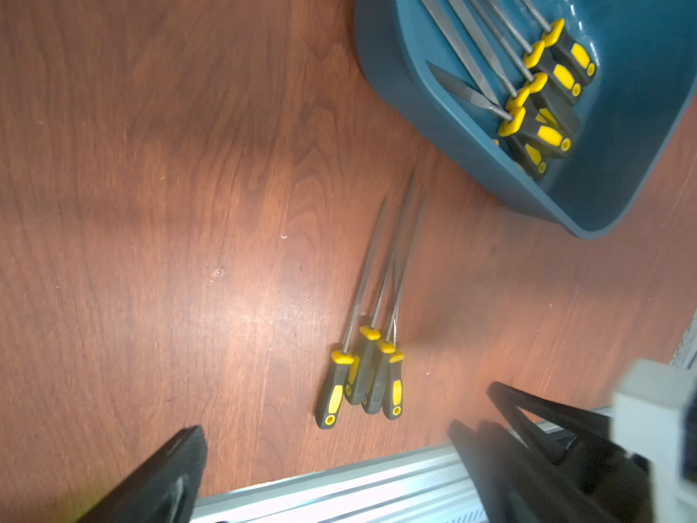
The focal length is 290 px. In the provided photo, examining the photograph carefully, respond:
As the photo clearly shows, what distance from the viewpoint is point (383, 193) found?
21.4 centimetres

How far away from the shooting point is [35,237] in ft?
0.46

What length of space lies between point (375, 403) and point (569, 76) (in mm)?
295

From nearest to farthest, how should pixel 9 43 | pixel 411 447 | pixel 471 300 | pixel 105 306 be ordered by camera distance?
pixel 9 43
pixel 105 306
pixel 471 300
pixel 411 447

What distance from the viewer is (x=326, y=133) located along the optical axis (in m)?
0.19

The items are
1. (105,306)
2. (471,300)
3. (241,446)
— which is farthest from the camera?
(471,300)

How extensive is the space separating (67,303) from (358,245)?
172mm

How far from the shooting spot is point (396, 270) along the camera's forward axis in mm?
236

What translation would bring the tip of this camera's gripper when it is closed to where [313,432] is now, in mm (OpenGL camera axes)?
(-29, -85, -154)

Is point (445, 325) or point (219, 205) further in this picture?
point (445, 325)

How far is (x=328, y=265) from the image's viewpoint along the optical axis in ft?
0.69

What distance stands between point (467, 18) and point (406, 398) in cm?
29.1

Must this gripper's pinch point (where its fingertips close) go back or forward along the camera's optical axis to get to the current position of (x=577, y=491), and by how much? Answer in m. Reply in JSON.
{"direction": "back", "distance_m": 0.030}

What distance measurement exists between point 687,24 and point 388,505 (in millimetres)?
455

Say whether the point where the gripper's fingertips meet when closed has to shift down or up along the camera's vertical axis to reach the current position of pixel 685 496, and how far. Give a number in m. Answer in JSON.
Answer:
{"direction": "down", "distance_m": 0.038}

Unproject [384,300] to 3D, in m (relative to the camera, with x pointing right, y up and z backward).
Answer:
(0.029, -0.030, -0.240)

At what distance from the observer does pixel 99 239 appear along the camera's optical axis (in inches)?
5.99

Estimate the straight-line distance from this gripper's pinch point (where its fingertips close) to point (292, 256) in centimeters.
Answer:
12.3

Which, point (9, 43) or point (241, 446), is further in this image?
point (241, 446)

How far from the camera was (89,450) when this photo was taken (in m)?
0.18

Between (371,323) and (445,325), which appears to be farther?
(445,325)

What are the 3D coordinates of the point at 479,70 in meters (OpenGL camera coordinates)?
(0.094, 0.128, -0.214)

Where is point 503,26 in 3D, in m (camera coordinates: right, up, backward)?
(0.111, 0.158, -0.215)

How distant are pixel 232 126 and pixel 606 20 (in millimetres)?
291

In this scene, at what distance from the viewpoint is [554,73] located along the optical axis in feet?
0.77

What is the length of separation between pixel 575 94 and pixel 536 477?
0.952 feet

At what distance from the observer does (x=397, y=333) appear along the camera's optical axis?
0.26m
